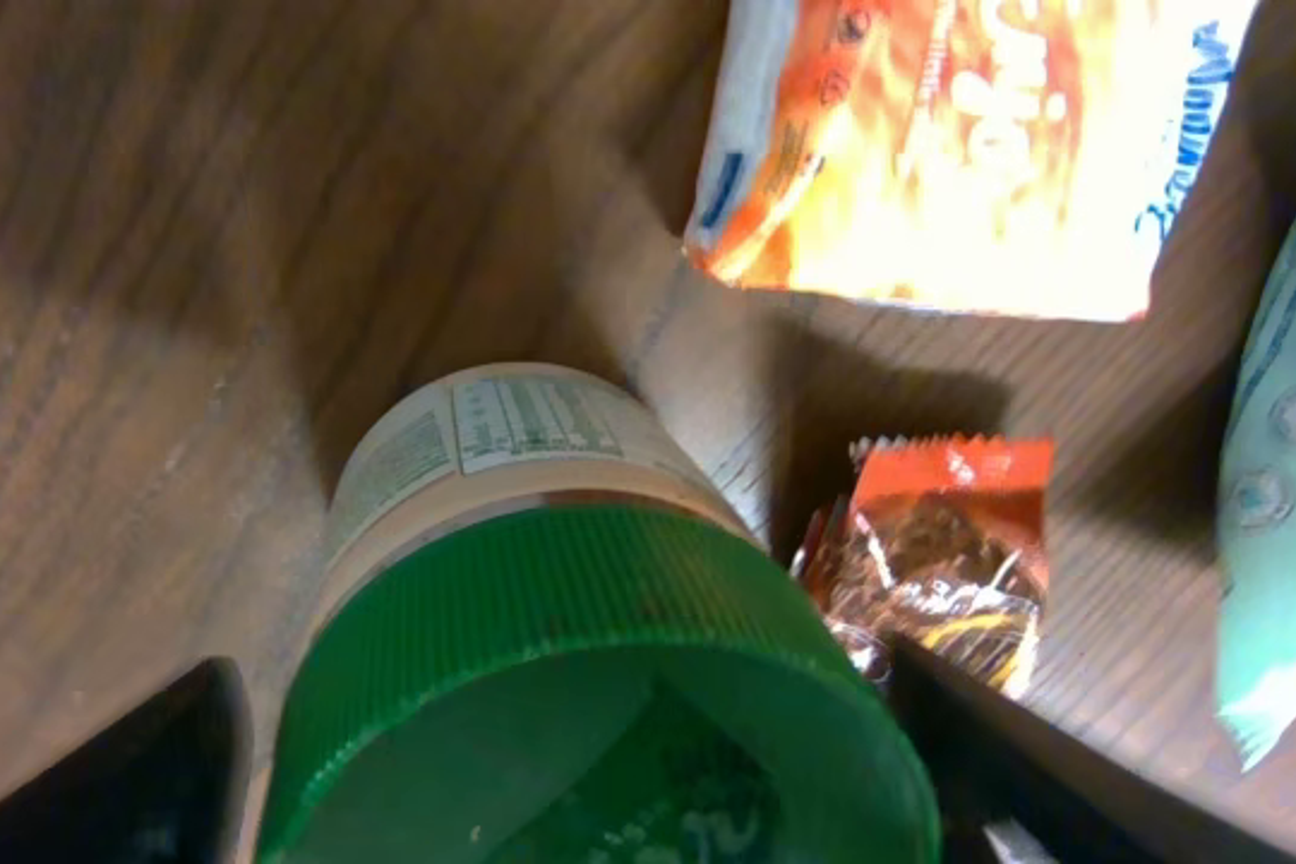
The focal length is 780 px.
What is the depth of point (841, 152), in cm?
10.8
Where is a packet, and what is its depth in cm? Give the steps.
Position in the image: (958, 145)
Endpoints: (704, 160), (1201, 160)
Apparent size = 1201 - 704 = 497 px
True size ~ 7.1 cm
Distance = focal length * true size / apparent size = 780 * 7.1 / 497 = 11.1 cm
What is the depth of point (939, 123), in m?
0.106
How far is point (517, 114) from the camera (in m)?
0.130
